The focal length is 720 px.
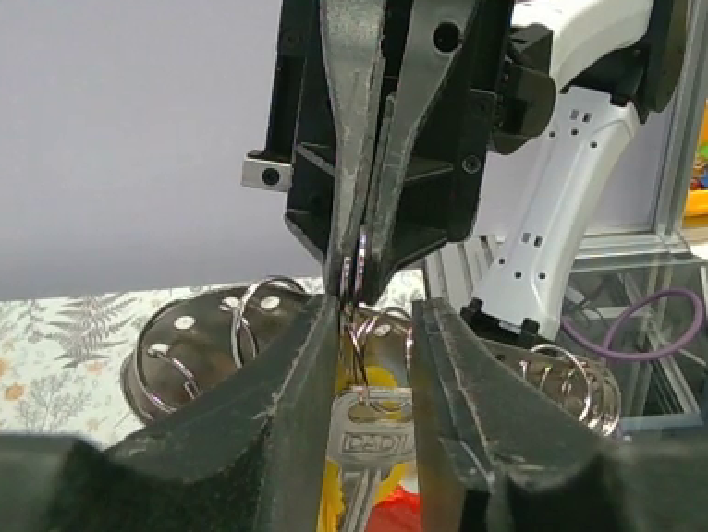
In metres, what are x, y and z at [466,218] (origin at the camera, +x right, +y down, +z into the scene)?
(0.037, -0.016, 0.234)

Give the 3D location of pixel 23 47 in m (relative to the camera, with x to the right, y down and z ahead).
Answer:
(-0.344, -0.229, 0.747)

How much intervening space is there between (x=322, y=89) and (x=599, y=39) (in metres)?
0.307

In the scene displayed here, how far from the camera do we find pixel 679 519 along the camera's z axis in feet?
0.102

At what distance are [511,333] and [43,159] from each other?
577 mm

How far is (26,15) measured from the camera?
2.386 ft

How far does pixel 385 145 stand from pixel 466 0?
0.173ft

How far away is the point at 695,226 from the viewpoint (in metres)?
0.872

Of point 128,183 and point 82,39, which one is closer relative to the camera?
point 82,39

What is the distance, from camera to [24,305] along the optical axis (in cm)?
87.5

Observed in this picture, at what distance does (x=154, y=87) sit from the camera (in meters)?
0.775

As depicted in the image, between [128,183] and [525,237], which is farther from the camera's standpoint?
[128,183]

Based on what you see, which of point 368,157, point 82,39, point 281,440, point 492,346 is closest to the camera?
point 281,440

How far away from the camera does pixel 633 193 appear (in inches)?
33.58

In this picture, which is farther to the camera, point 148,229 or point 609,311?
point 148,229

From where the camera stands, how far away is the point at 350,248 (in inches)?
6.44

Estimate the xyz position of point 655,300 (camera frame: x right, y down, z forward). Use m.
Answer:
(0.329, 0.037, 0.773)

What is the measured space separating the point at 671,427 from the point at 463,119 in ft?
1.724

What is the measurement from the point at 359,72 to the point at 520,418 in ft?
0.418

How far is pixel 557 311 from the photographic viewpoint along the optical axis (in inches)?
21.59

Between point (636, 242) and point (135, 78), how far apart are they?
61.1cm

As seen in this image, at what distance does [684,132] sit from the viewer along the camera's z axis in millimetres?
786

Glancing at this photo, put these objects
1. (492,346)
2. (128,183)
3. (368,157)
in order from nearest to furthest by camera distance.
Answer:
(368,157) → (492,346) → (128,183)
